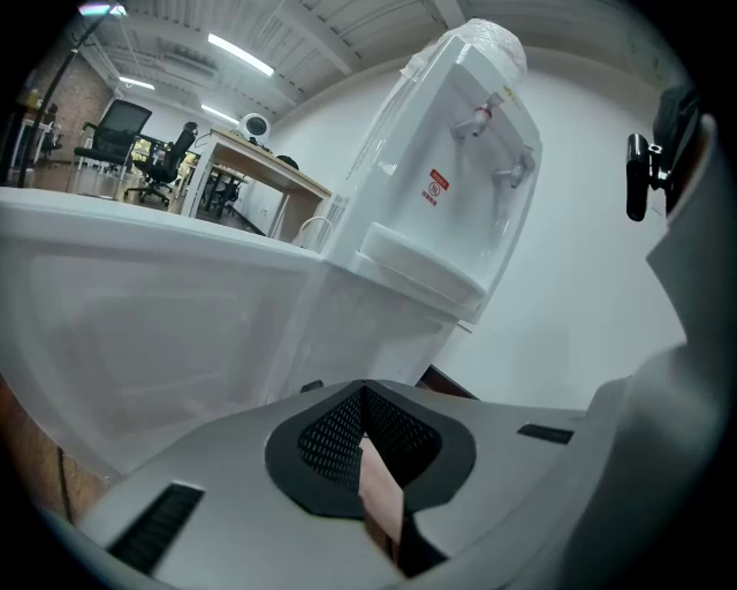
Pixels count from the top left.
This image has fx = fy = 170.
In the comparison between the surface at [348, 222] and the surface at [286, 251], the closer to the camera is the surface at [286, 251].
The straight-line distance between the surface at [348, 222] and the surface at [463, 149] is 216 mm.
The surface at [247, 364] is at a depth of 182 mm.
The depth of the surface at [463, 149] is 192 mm.
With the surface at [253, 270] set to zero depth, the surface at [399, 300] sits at 132 mm.
